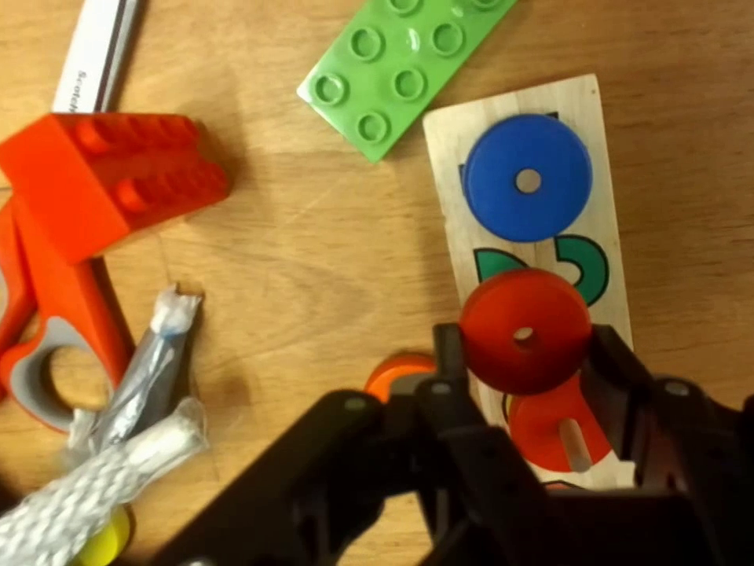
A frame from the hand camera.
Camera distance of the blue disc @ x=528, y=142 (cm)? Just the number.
17.0

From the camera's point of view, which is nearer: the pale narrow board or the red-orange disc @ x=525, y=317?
red-orange disc

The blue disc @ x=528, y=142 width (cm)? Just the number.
3.7

